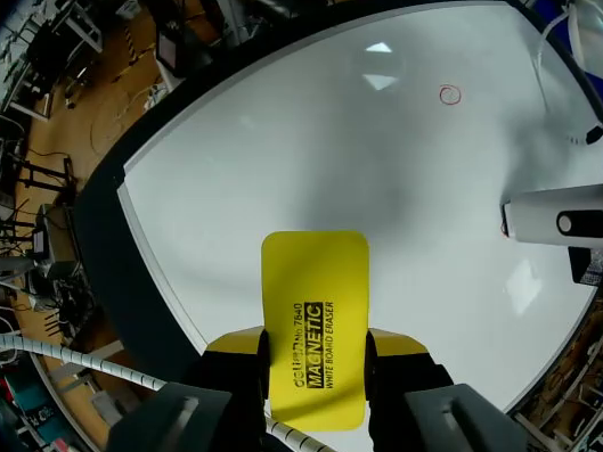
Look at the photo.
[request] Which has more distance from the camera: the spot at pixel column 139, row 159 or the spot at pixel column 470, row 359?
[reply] The spot at pixel column 139, row 159
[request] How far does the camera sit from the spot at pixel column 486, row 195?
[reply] Roughly 7.8 inches
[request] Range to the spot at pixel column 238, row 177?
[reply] Roughly 8.7 inches
